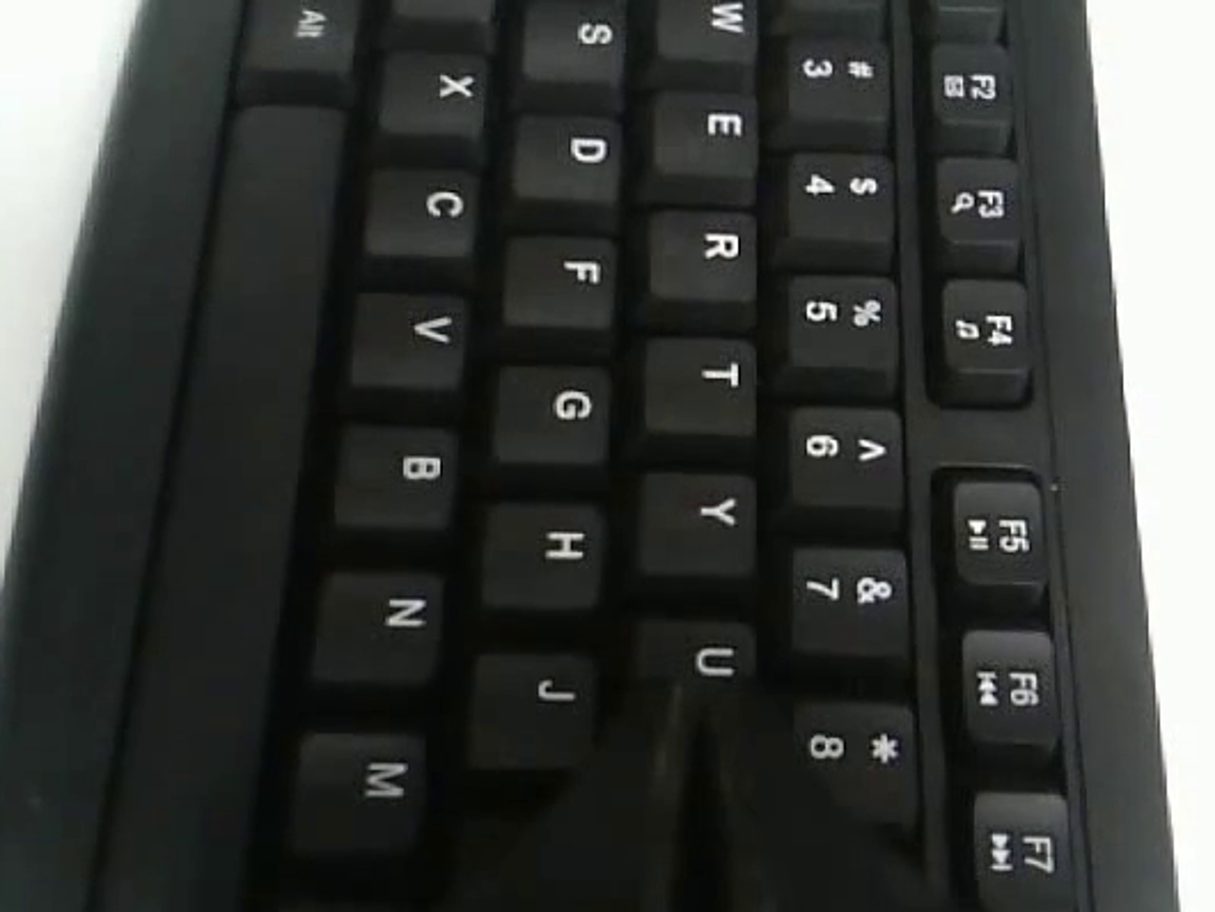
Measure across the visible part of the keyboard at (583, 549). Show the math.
Physical size ≈ 14.1 cm
Endpoints: (14, 549), (1135, 549)
Size in pixels = 1135 − 14 = 1121 px
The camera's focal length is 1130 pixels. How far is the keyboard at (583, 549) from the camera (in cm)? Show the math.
Distance = focal length × physical size / size in pixels = 1130 × 14.1 / 1121 = 14.2 cm
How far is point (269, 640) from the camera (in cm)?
13.4
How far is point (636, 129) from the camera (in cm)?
15.9
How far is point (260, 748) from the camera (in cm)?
13.1
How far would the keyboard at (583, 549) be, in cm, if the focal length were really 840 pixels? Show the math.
Distance = focal length × physical size / size in pixels = 840 × 14.1 / 1121 = 10.6 cm
